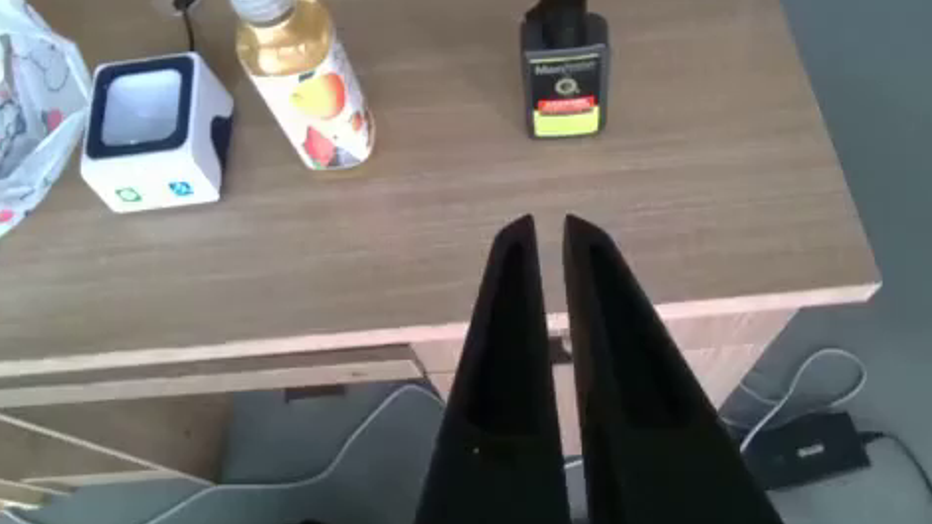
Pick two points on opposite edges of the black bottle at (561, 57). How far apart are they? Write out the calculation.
Real size ≈ 5.7 cm
Edge pixels: (524, 60), (611, 55)
Size in the image = sqrt((611 - 524)^2 + (60 - 55)^2) = 87 px
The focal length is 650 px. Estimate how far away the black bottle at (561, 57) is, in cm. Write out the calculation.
Depth = focal length * real size / size in the image = 650 * 5.7 / 87 = 42.6 cm
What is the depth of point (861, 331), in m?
1.206
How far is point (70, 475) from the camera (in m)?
1.030
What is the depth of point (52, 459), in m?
1.041
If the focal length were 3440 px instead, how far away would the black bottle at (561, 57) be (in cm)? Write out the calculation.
Depth = focal length * real size / size in the image = 3440 * 5.7 / 87 = 225.4 cm
